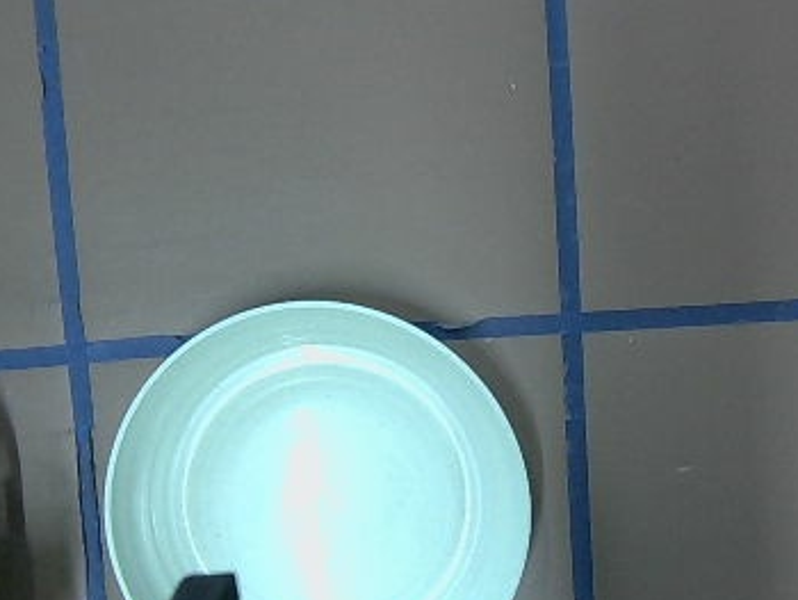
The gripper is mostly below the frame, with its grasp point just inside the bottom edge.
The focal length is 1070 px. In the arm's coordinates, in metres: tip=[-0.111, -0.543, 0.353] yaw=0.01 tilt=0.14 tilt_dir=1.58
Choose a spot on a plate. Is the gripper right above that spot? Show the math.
Plate: at (315, 452)
Spot straight below the gripper: (525, 370)
Gap right in the image ≈ -0.101 m
Gap up in the image ≈ -0.037 m
Image right, in the arm's axes = (cos(yaw), sin(yaw)) = (cos(0.01), sin(0.01)) = (1.000, 0.010)
Image up, in the arm's axes = (-sin(yaw), cos(yaw)) = (-0.010, 1.000)
Move = gap right · image right + gap up · image up = -0.101 · (1.000, 0.010) + (-0.037) · (-0.010, 1.000) = (-0.101, -0.038) m
Target = tip + move = (-0.111, -0.543) + (-0.101, -0.038) = (-0.212, -0.581) m
Distance to move = √((-0.101)² + (-0.038)²) = 0.108 m
Lined up (within 0.02 m)? 0.108 ≥ 0.02, so no
